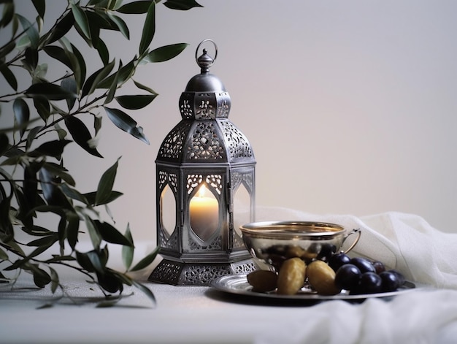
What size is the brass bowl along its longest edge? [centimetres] about 11 centimetres
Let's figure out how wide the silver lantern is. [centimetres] about 10 centimetres
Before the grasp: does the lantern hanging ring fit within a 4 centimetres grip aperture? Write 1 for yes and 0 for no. 1
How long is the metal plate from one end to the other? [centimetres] about 20 centimetres
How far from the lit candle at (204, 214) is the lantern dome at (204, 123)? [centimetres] about 10 centimetres
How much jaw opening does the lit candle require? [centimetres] about 3 centimetres
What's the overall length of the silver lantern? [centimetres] about 26 centimetres
